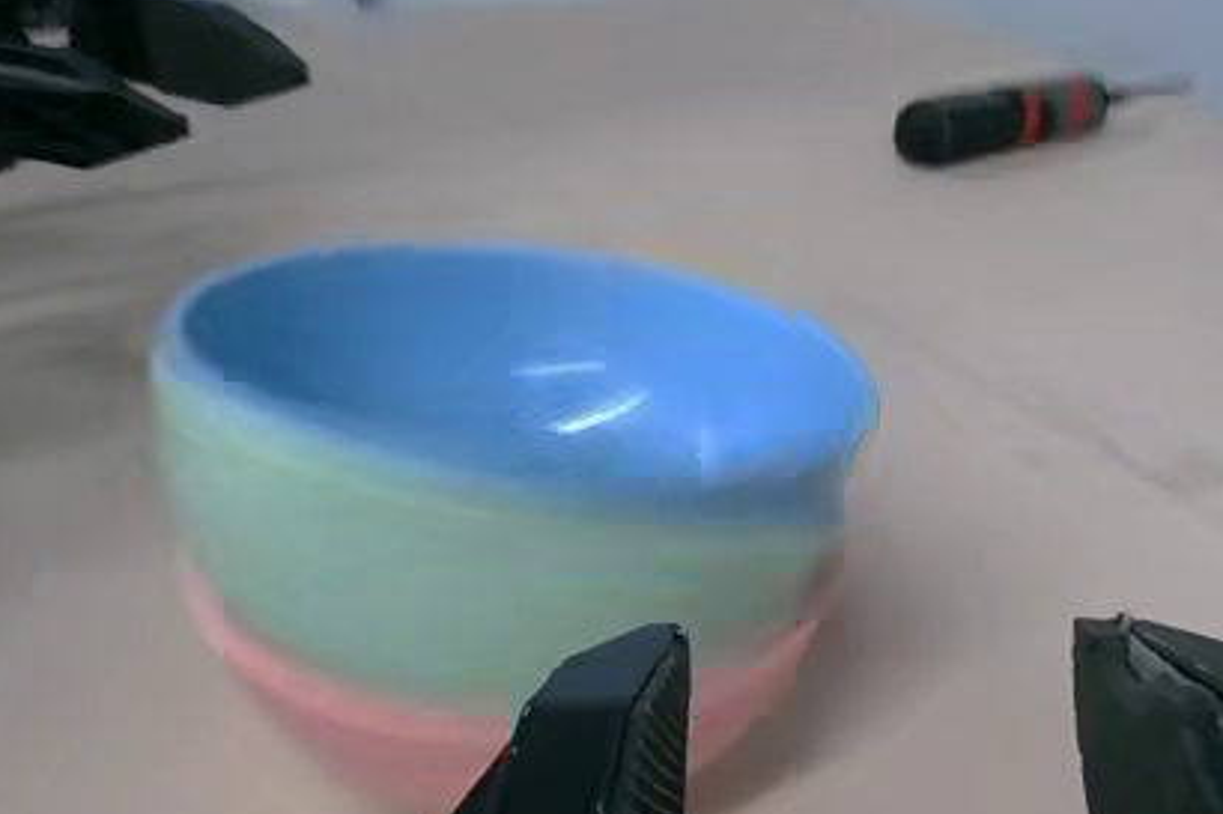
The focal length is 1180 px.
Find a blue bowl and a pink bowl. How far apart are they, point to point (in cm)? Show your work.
Blue bowl: pixel (589, 377), depth ≈ 28.6 cm
Pink bowl: pixel (422, 755), depth ≈ 20.1 cm
Difference across the image ≈ 7.7 cm
Depth difference = 28.6 − 20.1 = 8.5 cm
Straight-line distance = √(difference across the image² + depth difference²) = √(7.7² + 8.5²) = 11.5 cm
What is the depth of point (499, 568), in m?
0.183
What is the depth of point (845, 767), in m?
0.254
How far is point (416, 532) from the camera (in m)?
0.181
